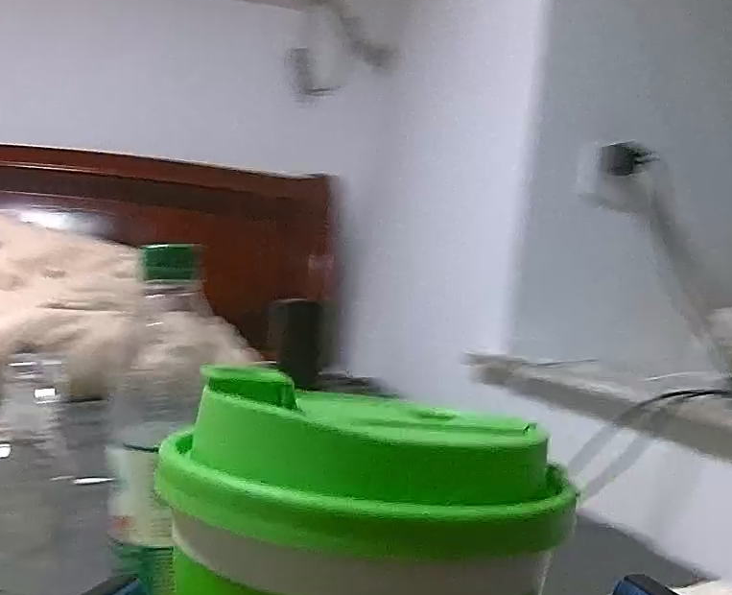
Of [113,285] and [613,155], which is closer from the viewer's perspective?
[613,155]

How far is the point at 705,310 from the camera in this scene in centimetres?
111.3

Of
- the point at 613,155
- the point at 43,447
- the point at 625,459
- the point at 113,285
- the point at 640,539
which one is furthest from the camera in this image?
the point at 113,285

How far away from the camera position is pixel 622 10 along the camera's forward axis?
1.124 m

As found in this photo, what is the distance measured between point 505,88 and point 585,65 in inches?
6.36

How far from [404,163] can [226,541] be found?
5.639 ft

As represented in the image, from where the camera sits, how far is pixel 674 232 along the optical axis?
1.120 m

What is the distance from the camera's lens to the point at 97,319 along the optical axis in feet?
3.479

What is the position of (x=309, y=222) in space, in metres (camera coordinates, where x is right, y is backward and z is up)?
(-0.165, -2.087, 0.223)

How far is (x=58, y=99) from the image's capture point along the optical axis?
6.515ft

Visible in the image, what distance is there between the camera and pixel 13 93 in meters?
1.947

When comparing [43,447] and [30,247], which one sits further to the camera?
[30,247]

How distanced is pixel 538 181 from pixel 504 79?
25.4cm

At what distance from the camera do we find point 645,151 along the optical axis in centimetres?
106.6

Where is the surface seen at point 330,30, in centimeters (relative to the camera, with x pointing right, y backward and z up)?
(-11.6, -218.7, 86.7)

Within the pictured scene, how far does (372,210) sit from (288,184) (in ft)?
0.882

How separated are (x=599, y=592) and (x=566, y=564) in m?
0.064

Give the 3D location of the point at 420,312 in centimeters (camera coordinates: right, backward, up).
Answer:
(11.3, -148.0, -3.0)

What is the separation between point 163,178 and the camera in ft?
6.584

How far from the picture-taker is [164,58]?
2.068 metres

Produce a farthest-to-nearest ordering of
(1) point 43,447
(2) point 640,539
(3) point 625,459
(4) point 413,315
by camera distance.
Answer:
(4) point 413,315 > (3) point 625,459 > (2) point 640,539 > (1) point 43,447

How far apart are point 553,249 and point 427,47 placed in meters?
0.865

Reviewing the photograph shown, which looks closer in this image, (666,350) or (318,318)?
(318,318)
